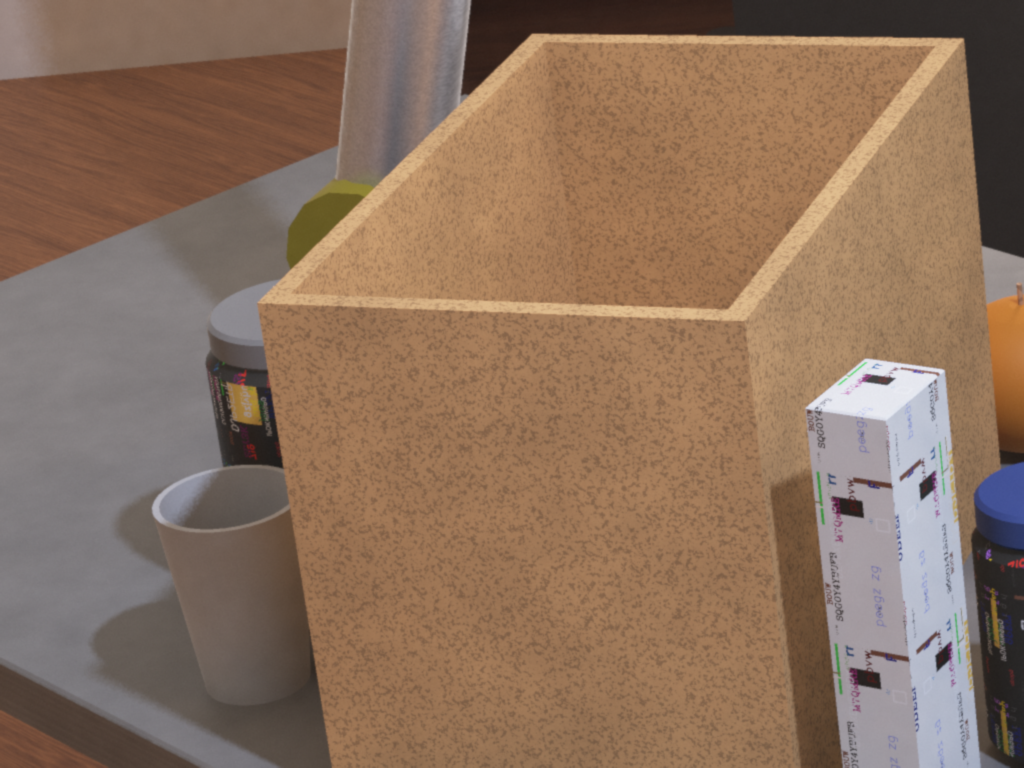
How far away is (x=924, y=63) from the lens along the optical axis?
70.18 inches

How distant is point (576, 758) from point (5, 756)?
1491 millimetres

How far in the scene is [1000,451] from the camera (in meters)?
1.938

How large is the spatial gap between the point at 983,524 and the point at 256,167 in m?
2.585

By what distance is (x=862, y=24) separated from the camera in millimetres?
2523

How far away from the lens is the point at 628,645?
5.363 feet

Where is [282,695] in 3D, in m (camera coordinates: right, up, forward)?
(-0.098, -0.134, 1.802)

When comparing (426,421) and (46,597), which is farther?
(46,597)

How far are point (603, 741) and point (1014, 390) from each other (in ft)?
1.090

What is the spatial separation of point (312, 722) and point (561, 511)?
21.2 centimetres

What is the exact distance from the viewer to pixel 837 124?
183.3 centimetres

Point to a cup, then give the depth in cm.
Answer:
[238,580], 176.9 cm

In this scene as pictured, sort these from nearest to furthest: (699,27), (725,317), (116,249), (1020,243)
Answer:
(725,317) < (116,249) < (1020,243) < (699,27)

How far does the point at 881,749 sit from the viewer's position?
1.598 metres

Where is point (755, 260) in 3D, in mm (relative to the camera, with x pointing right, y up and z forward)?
(109, 55, 1877)

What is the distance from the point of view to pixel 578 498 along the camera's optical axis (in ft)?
5.296

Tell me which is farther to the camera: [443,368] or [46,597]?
[46,597]

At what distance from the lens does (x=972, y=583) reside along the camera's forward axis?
1821 millimetres
